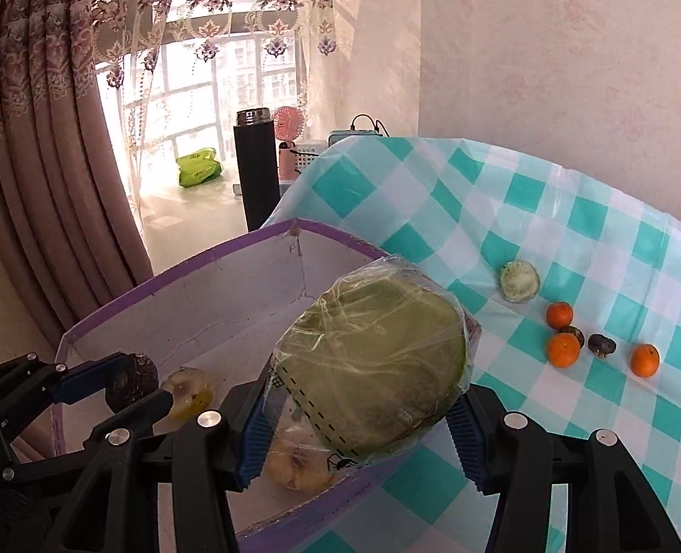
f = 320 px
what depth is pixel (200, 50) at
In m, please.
Roughly 0.723 meters.
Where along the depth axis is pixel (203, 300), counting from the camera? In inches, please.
Somewhere near 13.3 inches.
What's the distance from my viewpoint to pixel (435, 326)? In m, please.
It's roughly 0.087 meters from the lens.
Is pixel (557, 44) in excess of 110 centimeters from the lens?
No
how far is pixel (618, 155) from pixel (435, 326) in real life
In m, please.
About 0.853 meters apart.
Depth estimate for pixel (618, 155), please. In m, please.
That's 0.531 meters.
